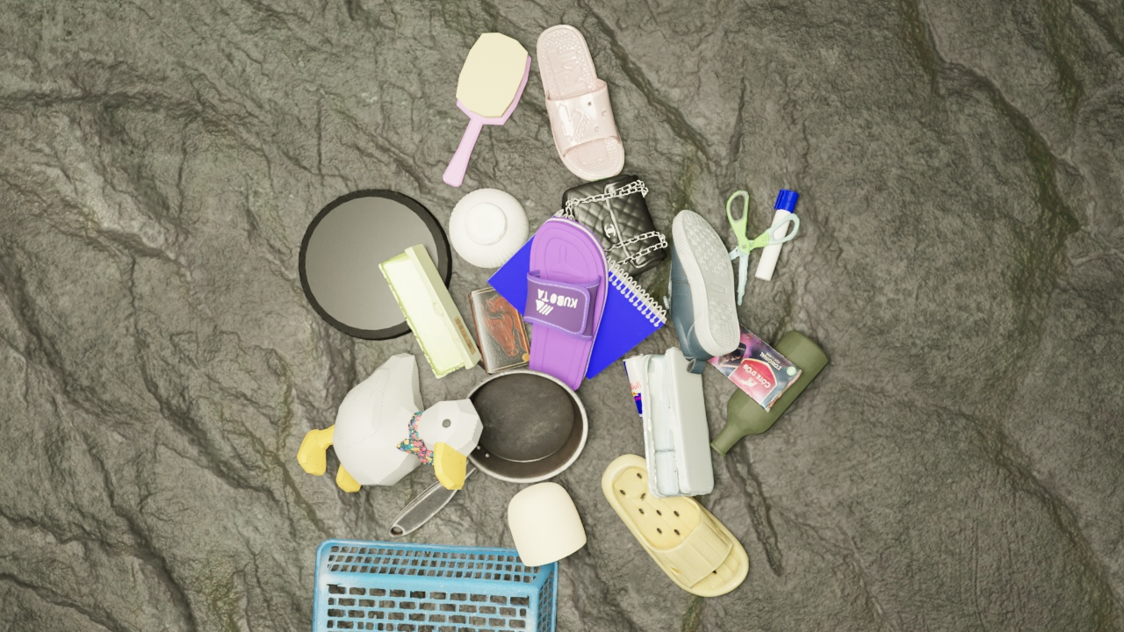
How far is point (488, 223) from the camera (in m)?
1.137
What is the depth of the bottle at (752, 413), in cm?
116.4
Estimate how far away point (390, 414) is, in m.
1.044
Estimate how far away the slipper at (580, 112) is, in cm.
116.5
